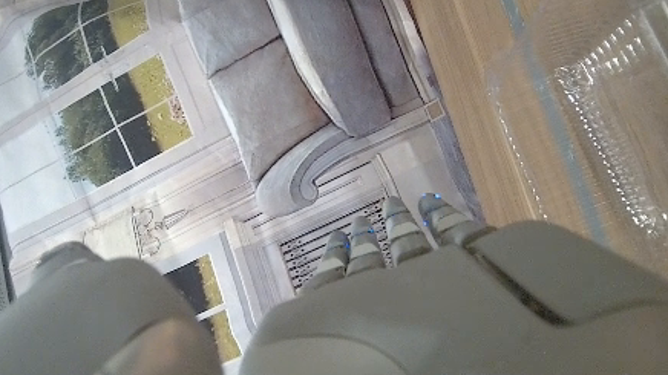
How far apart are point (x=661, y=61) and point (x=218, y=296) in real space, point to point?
approx. 55.9 cm
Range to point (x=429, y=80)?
approx. 55.8 cm
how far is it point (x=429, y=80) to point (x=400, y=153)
approx. 11.8 cm
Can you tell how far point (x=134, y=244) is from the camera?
approx. 58.4 cm
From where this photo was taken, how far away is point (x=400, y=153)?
approx. 55.4 cm
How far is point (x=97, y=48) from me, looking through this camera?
approx. 59.0 cm
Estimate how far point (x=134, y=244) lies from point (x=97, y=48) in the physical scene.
approx. 33.9 cm
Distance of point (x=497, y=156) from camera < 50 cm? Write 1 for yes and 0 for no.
1
